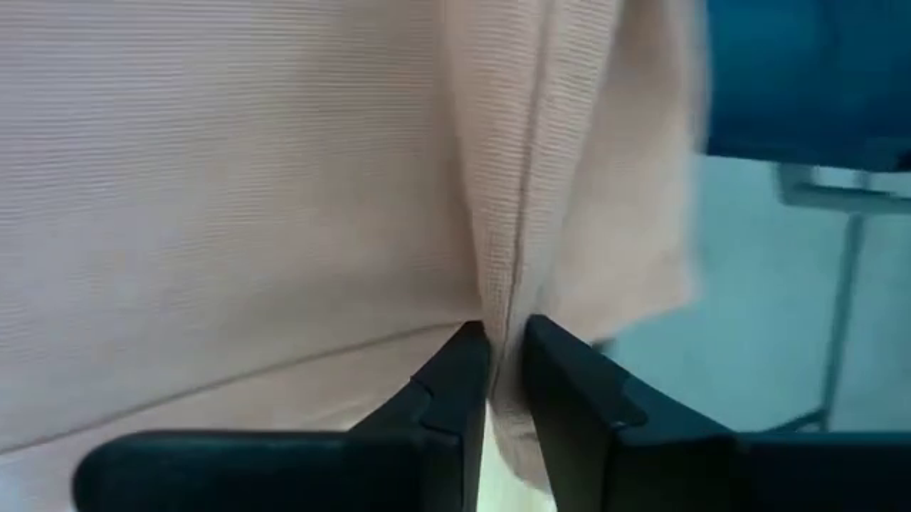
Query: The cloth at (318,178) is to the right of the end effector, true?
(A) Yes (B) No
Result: B
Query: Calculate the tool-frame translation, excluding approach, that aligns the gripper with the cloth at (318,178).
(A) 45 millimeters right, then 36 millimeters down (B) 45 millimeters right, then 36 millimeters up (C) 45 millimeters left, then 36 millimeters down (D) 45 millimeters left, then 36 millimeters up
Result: D
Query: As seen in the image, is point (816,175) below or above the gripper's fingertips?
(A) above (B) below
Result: A
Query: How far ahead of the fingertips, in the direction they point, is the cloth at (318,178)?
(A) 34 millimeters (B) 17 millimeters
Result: B
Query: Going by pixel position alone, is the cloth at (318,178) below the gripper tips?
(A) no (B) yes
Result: A
